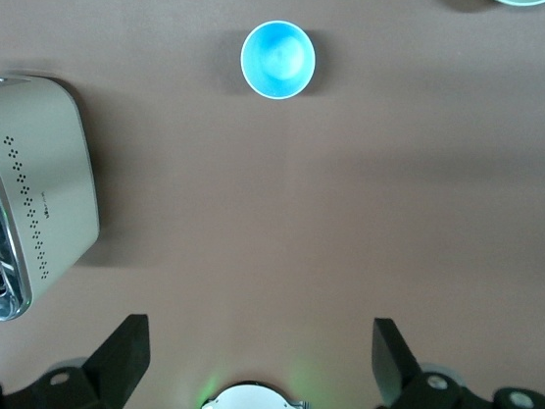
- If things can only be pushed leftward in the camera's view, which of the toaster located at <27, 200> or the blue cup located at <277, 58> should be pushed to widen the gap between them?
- the toaster
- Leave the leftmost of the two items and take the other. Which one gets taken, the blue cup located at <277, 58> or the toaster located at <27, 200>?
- the blue cup
